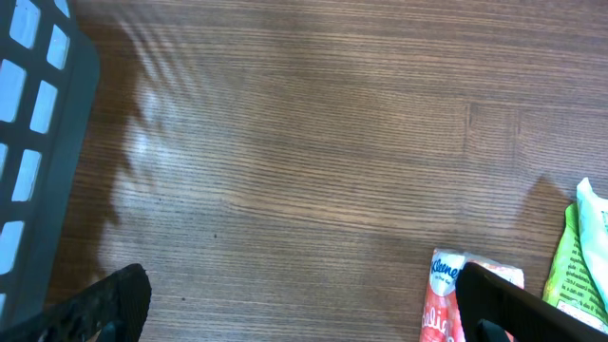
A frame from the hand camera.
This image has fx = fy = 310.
Prompt: To aim at the pale green wipes packet, where should the TCP go, across and up or down?
Response: Right 16.8 centimeters; down 8.1 centimeters

Prompt: From the fingertips, how far forward (along the gripper axis) is the pale green wipes packet?
Response: 6.8 centimeters

